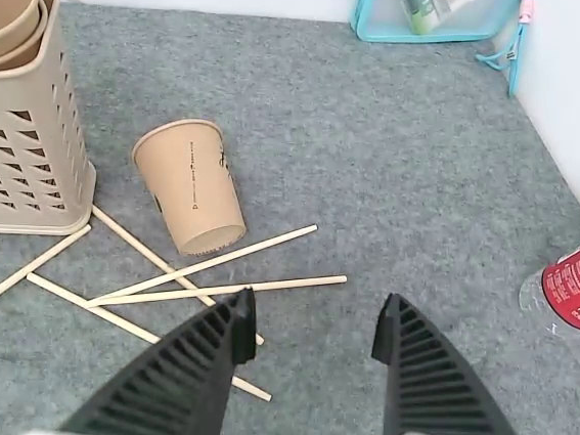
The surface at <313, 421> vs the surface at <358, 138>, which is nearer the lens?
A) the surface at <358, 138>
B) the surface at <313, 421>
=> B
